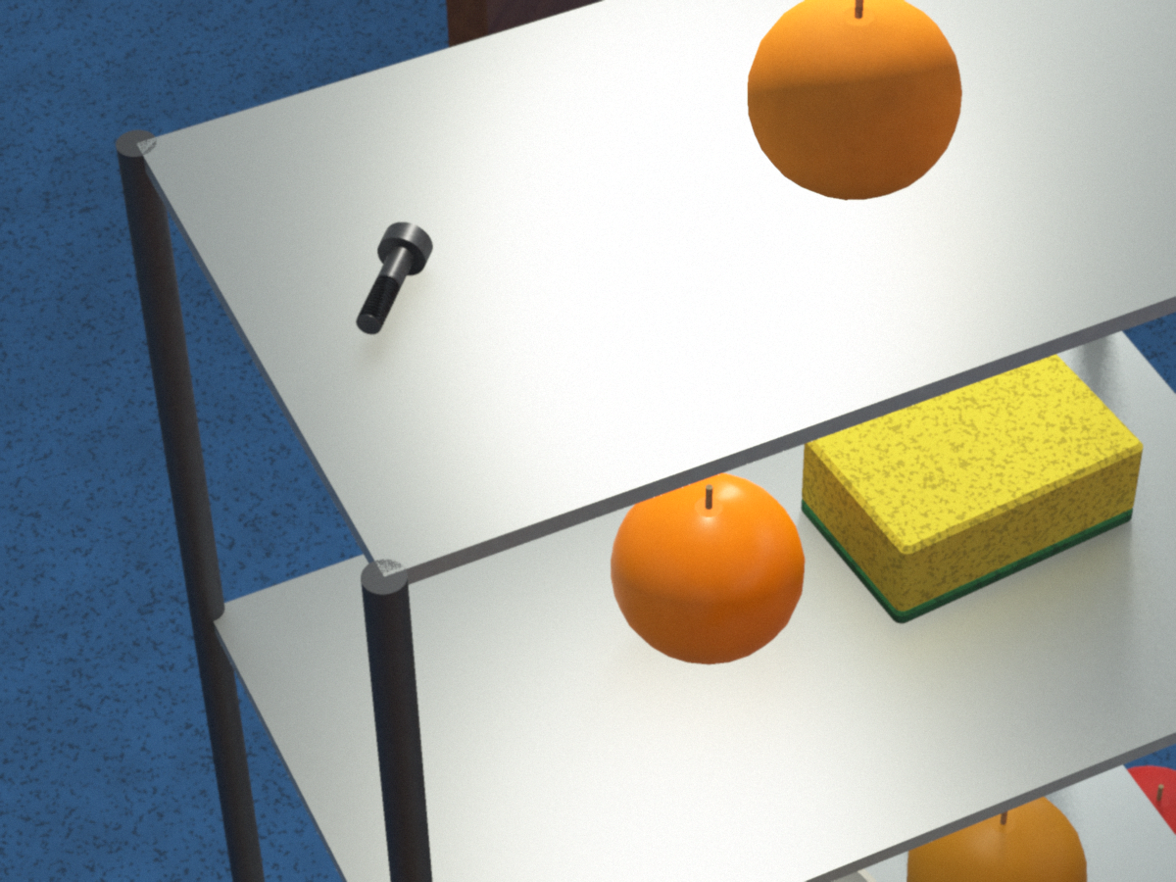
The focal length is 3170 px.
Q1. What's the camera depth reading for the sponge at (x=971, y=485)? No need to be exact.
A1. 1.1 m

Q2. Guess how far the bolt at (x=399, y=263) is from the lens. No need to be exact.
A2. 0.9 m

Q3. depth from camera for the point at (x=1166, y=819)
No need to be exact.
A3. 1.6 m

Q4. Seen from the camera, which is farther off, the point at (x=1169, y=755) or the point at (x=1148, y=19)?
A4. the point at (x=1169, y=755)

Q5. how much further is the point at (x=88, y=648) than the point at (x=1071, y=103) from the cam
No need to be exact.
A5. 1.9 m

